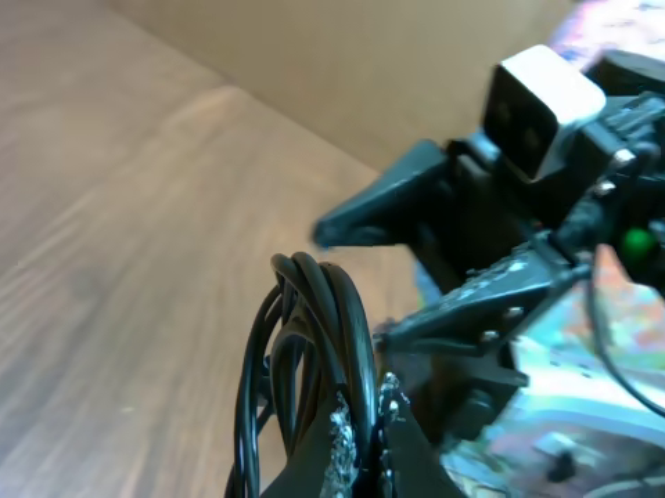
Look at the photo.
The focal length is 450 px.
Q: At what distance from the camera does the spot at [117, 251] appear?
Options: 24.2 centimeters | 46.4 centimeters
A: 46.4 centimeters
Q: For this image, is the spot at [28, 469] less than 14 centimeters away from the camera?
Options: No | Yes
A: No
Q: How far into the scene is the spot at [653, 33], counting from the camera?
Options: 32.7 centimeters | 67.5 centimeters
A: 67.5 centimeters
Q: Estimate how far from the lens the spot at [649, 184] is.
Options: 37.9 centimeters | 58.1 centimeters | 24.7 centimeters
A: 24.7 centimeters
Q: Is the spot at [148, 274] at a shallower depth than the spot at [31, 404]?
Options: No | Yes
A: No
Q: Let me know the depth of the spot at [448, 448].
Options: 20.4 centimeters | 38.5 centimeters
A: 38.5 centimeters
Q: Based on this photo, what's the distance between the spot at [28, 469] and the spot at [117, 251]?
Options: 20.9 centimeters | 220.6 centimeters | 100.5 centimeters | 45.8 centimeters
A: 20.9 centimeters
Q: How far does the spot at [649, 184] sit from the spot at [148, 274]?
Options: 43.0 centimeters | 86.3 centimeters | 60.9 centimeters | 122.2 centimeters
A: 43.0 centimeters
